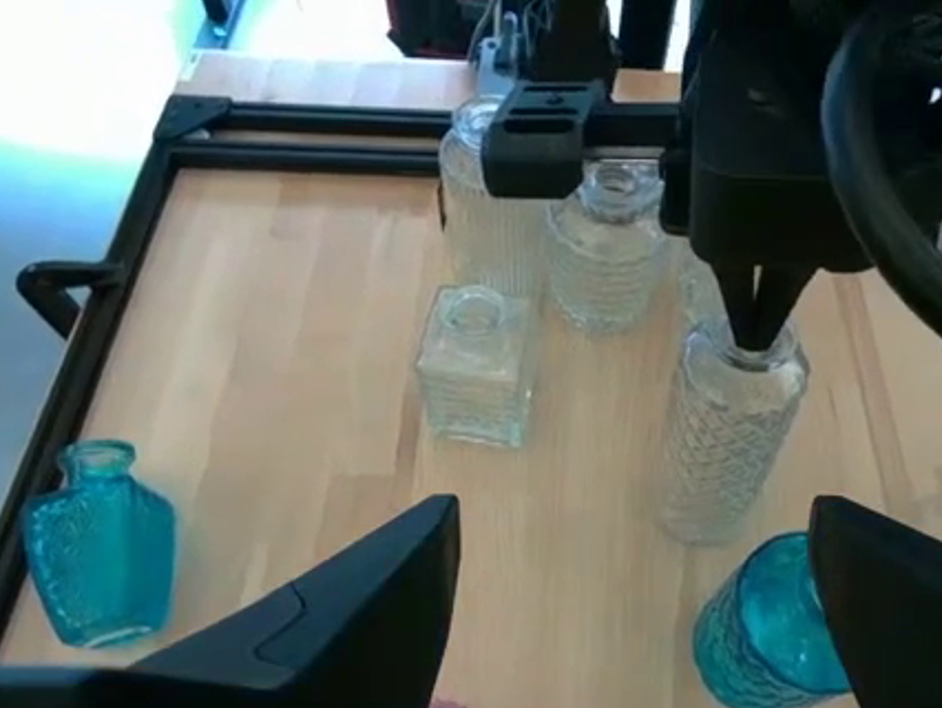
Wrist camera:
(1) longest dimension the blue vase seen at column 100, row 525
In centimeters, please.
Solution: Probably 13.6 cm.
